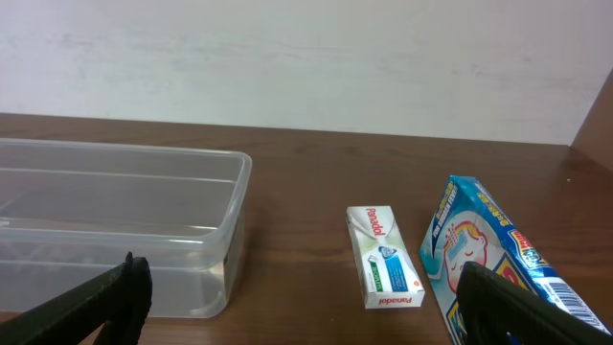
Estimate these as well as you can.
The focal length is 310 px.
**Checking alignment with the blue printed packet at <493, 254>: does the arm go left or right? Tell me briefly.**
The answer is right.

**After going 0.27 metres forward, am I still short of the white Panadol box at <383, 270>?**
no

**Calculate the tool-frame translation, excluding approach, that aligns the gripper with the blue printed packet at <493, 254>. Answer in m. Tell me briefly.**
Move the gripper 0.139 metres right and 0.078 metres down.

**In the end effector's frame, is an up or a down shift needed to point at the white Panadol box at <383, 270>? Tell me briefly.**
Move down.

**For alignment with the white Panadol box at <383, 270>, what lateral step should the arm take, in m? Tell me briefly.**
Close to 0.072 metres right.

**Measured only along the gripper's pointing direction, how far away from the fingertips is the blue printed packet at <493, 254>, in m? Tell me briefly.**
0.110 metres.

